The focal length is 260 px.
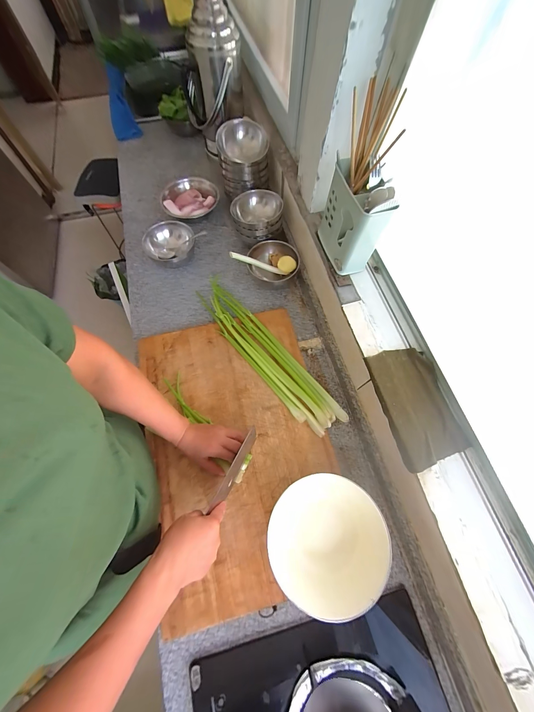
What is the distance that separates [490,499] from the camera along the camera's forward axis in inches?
16.54

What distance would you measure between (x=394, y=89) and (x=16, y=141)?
2.57 m

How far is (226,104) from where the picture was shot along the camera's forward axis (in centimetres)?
85.9

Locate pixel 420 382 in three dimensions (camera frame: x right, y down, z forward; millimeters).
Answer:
(286, 48, 485)

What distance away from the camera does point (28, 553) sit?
194 millimetres

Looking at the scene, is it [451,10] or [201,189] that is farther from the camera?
[201,189]

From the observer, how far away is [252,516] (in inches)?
20.43

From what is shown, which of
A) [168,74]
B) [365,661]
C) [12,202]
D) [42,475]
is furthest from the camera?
[12,202]

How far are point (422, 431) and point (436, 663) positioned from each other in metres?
0.41

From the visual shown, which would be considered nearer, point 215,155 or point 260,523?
point 260,523

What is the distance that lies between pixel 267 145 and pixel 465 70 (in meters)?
0.49

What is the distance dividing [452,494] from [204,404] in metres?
0.50

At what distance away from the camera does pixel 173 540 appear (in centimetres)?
35.0

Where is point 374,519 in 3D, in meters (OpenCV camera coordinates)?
(0.185, 0.282, 0.448)

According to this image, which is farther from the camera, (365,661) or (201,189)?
(201,189)

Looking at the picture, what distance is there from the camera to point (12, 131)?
5.729ft

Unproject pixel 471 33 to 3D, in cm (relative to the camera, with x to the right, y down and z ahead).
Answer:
(25.4, -39.9, 32.2)

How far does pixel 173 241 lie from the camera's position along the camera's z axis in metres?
0.77

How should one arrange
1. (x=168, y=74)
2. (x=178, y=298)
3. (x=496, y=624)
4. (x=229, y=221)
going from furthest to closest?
(x=168, y=74), (x=229, y=221), (x=178, y=298), (x=496, y=624)

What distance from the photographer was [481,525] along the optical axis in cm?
40.9

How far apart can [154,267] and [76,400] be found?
635 millimetres

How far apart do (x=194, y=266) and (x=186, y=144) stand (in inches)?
24.71

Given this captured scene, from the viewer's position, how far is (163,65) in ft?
3.68
